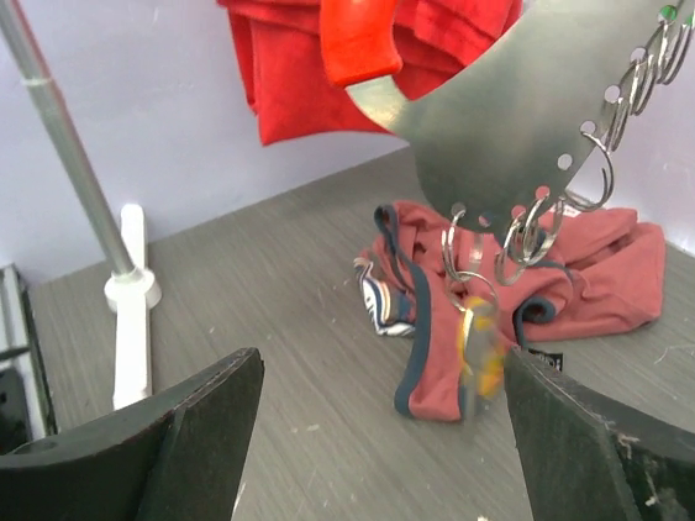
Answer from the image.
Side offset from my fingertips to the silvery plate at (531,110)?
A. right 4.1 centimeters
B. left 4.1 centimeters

A

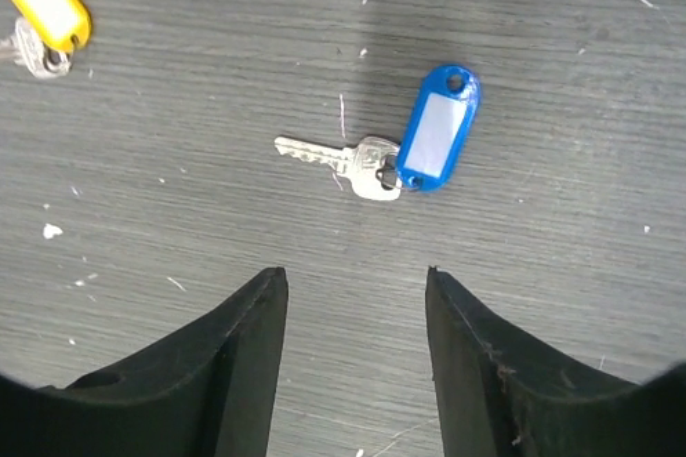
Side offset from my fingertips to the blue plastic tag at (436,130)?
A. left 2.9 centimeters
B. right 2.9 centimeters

B

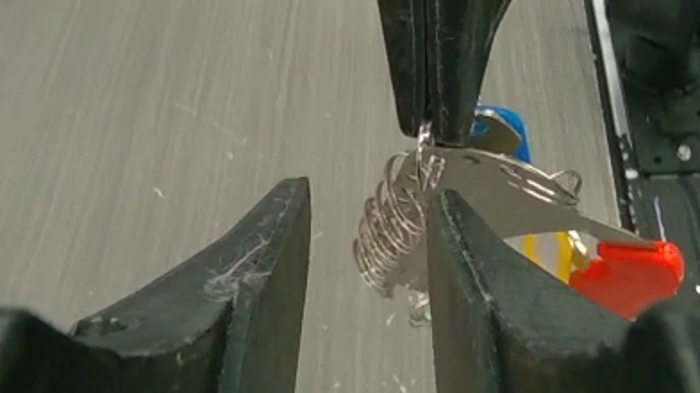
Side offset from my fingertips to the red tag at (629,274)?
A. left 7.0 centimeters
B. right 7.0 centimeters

B

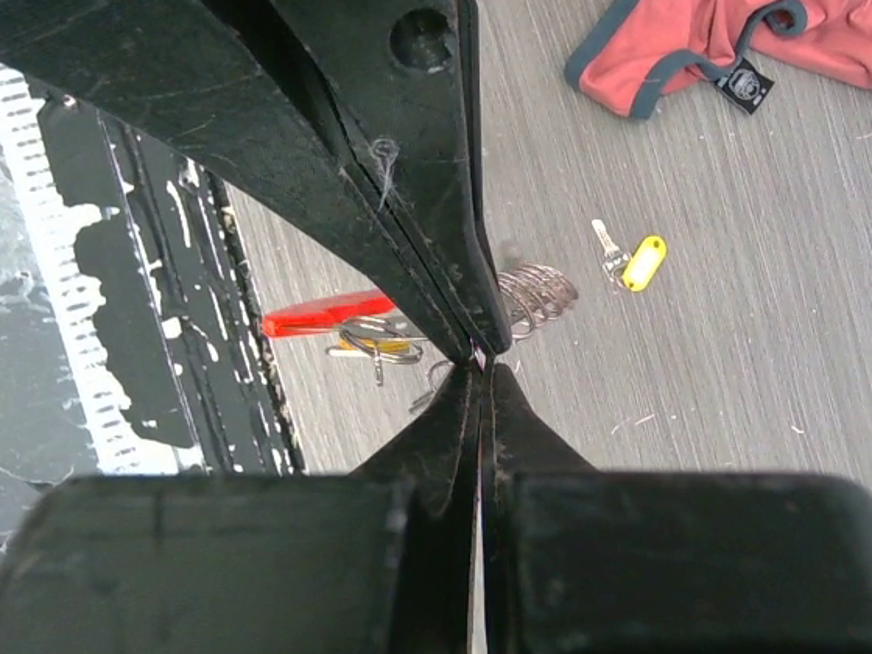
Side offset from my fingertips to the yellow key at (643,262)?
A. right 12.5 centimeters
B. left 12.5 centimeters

A

